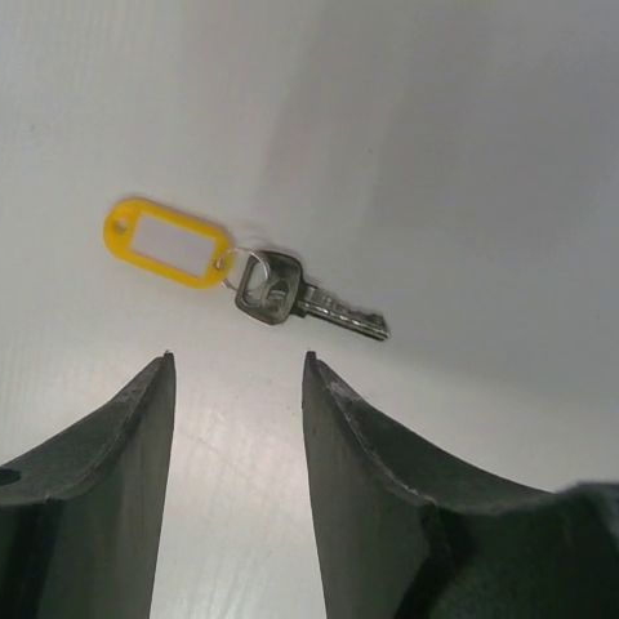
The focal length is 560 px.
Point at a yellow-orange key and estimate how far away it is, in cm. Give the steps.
Position in the image: (156, 237)
Opposite edges: (106, 219), (229, 265)
Apparent span = √((229 − 106)² + (265 − 219)²) = 131 px
Real span ≈ 4.9 cm
Depth = focal length × real span ÷ apparent span = 560 × 4.9 ÷ 131 = 20.9 cm
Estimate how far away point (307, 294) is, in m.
0.19
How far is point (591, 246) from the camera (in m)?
0.17
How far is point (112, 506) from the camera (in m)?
0.07
